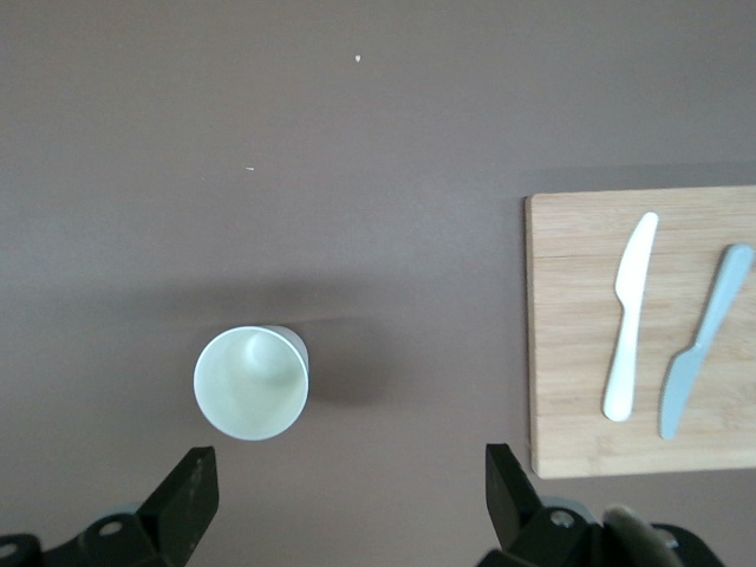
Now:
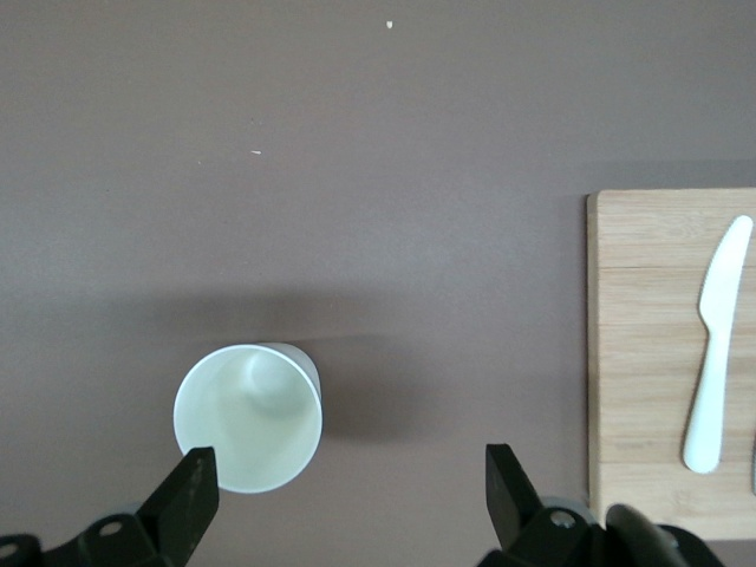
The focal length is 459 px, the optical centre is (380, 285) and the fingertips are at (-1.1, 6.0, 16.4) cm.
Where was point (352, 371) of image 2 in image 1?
[335, 347]
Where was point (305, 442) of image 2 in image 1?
[295, 403]
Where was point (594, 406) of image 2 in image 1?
[533, 370]
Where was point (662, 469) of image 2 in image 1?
[586, 419]
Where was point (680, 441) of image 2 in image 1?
[601, 396]
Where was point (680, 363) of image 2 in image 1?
[601, 333]
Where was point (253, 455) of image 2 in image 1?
[254, 413]
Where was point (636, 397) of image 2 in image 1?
[565, 362]
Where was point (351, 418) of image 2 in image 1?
[333, 384]
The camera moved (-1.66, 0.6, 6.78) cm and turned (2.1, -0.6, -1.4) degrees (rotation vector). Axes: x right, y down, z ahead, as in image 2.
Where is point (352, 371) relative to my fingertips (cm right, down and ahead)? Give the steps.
Match in image 1: (335, 347)
Lens distortion: small, but there's too little parallax to triangulate reliably
Depth by eye: about 31.3 cm
Right of the camera = (x - centre x) * depth / focal length = (352 - 380) * 31.3 / 459 = -1.9 cm
Down from the camera = (y - centre y) * depth / focal length = (371 - 285) * 31.3 / 459 = 5.9 cm
Offset = (right, down, depth) - fingertips = (-1.9, 5.9, 31.3) - (-1.1, 6.0, 16.4) = (-0.8, -0.1, 14.9) cm
Is that point where the fingertips would close? no
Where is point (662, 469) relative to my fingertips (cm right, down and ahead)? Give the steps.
Match in image 1: (586, 419)
Lens distortion: small
With the camera's turn undone = (586, 419) rotated by (-2.1, 0.6, 1.4) degrees = (591, 443)
Disparity in x = 591 - 662 = -71 px
Pixels from centre = 591 - 380 = 211 px
Depth = (focal length * move right - pixels from centre * move ahead) / disparity = (459 * (-1.66) - 211 * 6.78) / (-71) = (-761.94 - 1430.58) / (-71) = -2192.52 / (-71) = 30.9 cm
Right of the camera: about 19.3 cm
Down from the camera: about 12.5 cm
Offset = (right, down, depth) - fingertips = (19.3, 12.5, 30.9) - (-1.1, 6.0, 16.4) = (20.4, 6.5, 14.5) cm
Is that point where the fingertips would close? no
